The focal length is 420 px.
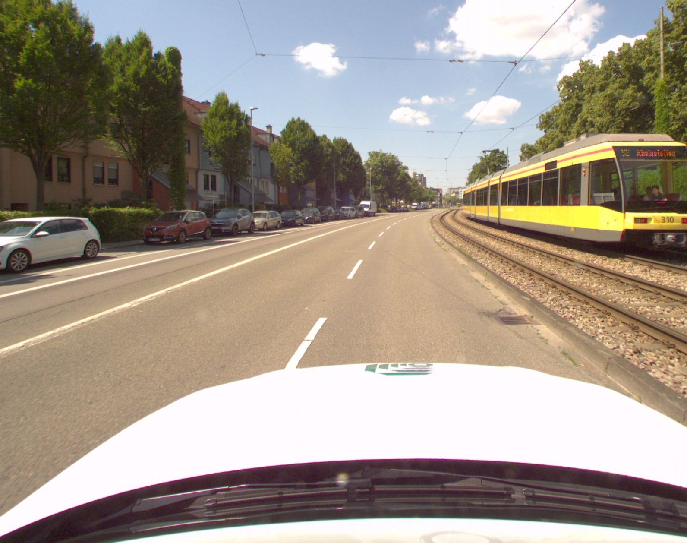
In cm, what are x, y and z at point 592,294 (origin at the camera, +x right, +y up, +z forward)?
(390, -36, 626)

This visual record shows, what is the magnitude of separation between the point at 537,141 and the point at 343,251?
184 feet

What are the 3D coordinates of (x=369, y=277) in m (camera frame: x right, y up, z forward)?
(0.60, -0.10, 9.22)

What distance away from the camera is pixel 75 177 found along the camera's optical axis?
27.0 meters

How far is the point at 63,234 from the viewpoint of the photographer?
14.0 meters

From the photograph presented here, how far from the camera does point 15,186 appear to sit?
23727 millimetres

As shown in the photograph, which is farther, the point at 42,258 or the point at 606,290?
the point at 42,258

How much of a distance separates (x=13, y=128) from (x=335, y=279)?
16869 mm

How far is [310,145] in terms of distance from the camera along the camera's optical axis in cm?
5172

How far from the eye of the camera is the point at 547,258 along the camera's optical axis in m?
11.2

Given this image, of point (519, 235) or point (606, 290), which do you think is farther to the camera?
point (519, 235)

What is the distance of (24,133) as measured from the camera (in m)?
18.5

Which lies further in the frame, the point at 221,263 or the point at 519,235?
the point at 519,235

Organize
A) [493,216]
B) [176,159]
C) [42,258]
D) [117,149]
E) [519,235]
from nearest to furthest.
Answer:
[42,258] → [519,235] → [493,216] → [176,159] → [117,149]

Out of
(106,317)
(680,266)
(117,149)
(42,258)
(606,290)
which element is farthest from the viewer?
(117,149)

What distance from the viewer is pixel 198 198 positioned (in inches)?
1269

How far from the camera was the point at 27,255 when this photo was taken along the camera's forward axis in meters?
12.9

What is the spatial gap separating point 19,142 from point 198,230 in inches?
330

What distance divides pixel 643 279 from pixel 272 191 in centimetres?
4798

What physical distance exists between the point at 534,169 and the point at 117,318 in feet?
49.2

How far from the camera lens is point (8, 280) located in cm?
1125

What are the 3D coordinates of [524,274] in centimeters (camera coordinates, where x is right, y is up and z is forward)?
(392, -6, 873)

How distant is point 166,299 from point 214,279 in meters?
1.83
